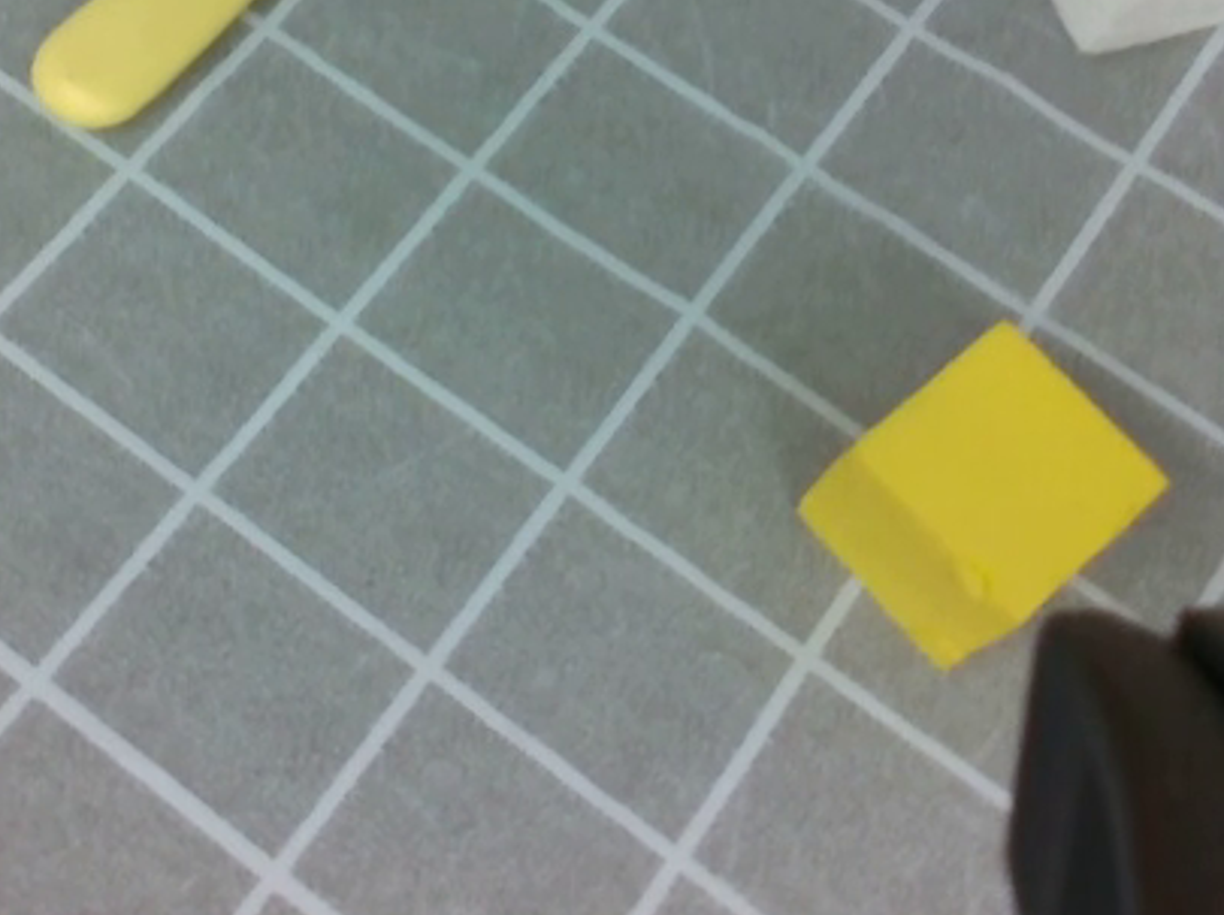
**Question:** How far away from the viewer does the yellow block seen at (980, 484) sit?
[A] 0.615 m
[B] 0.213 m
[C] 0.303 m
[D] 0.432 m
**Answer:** C

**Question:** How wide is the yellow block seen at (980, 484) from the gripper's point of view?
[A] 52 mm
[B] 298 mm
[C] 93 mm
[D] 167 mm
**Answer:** A

